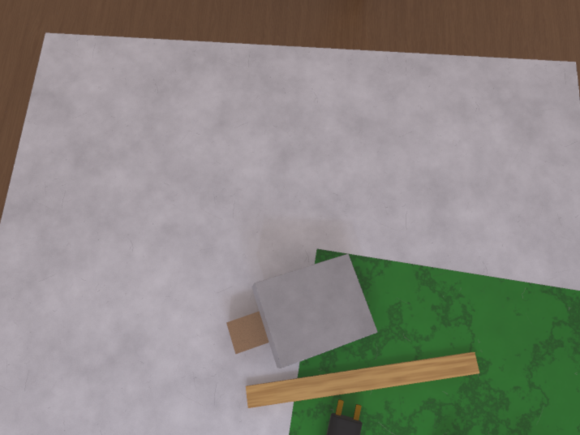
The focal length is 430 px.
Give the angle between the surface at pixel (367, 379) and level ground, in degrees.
0
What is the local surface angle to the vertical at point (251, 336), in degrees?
90
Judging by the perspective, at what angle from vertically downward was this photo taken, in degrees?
15
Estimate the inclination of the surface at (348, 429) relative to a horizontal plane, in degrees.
0
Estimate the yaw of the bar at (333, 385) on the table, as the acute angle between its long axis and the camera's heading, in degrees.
83
